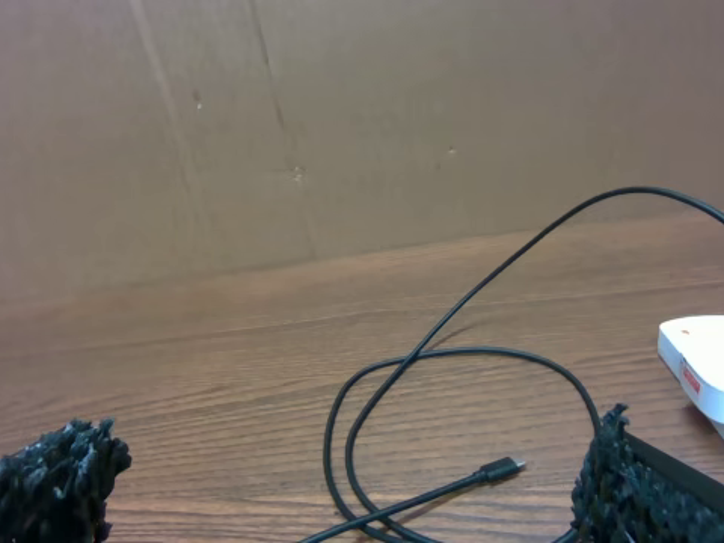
Work out how far the point at (659, 245) is from the point at (450, 490).
A) 24.9 cm
B) 36.8 cm
B)
Which one is less deep in the scene, the point at (515, 430) or the point at (659, 245)?
A) the point at (659, 245)
B) the point at (515, 430)
B)
If I'm looking through this camera, how far away is the point at (457, 153)?
A) 97.5 cm
B) 57.7 cm
B)
